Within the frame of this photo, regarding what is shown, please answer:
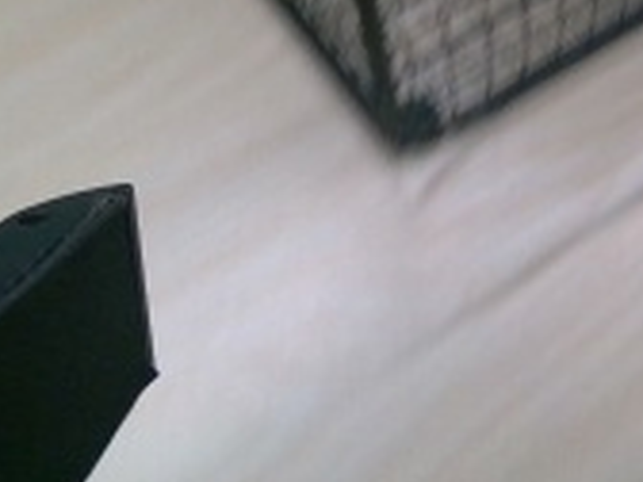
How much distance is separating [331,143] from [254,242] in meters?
0.041

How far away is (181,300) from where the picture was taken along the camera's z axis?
257 millimetres

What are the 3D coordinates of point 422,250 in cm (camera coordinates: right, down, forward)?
(3.0, 0.3, 24.6)

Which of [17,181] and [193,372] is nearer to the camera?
[193,372]

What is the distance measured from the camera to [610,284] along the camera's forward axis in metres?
0.228

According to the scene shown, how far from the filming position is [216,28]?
304 mm

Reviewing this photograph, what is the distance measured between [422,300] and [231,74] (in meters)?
0.109

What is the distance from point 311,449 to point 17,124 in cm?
15.6

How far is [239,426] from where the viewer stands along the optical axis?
23.6 cm

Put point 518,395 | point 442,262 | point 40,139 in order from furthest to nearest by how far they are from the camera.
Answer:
point 40,139
point 442,262
point 518,395

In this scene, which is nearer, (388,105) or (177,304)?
(388,105)

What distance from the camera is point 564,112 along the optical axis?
0.842 feet

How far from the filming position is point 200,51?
0.985ft

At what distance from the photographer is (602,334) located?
0.222 meters

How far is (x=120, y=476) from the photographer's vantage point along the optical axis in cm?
23.7

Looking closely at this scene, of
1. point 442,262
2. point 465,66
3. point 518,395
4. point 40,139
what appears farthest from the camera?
point 40,139

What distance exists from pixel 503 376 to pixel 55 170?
0.161m

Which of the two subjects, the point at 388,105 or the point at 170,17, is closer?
the point at 388,105

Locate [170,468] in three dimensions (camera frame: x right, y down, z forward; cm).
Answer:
(-3.8, 5.9, 23.5)

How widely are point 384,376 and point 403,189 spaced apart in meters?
0.059

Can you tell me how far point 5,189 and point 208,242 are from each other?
0.243 feet

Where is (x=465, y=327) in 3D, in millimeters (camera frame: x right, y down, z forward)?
(41, 24, 233)

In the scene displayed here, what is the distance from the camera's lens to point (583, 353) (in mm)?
221
